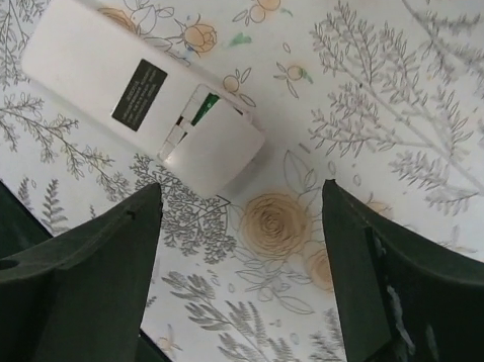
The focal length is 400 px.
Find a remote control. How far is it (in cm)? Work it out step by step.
Location: (139, 103)
Endpoints: (38, 22), (245, 165)
Apparent size = sqrt((245 - 38)^2 + (165 - 22)^2) = 252 px
Real size ≈ 14.0 cm
Distance = focal length * real size / apparent size = 400 * 14.0 / 252 = 22.2 cm
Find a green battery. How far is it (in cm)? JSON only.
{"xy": [207, 105], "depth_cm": 21.2}
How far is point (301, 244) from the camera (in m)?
0.229
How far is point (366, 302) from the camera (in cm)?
9.8
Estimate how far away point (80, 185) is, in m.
0.245
